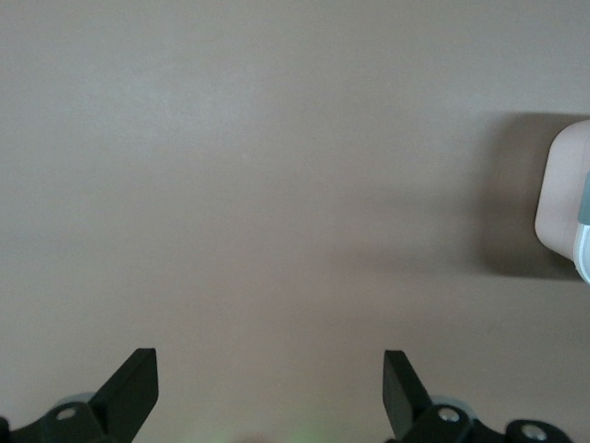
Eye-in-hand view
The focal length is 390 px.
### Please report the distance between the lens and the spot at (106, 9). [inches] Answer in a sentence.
Relative to the camera, the spot at (106, 9) sits at a depth of 21.8 inches.

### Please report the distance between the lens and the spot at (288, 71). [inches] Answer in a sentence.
Relative to the camera, the spot at (288, 71) sits at a depth of 22.3 inches.

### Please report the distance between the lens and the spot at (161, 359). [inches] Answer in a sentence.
Relative to the camera, the spot at (161, 359) sits at a depth of 25.9 inches.

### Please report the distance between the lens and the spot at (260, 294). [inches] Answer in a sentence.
Relative to the camera, the spot at (260, 294) sits at a depth of 24.9 inches.

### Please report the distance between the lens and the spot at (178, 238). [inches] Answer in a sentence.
Relative to the camera, the spot at (178, 238) sits at a depth of 24.3 inches.

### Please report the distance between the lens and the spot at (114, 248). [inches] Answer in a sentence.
Relative to the camera, the spot at (114, 248) sits at a depth of 24.5 inches.

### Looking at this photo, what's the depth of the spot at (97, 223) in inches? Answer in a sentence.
The distance between the lens and the spot at (97, 223) is 24.2 inches.

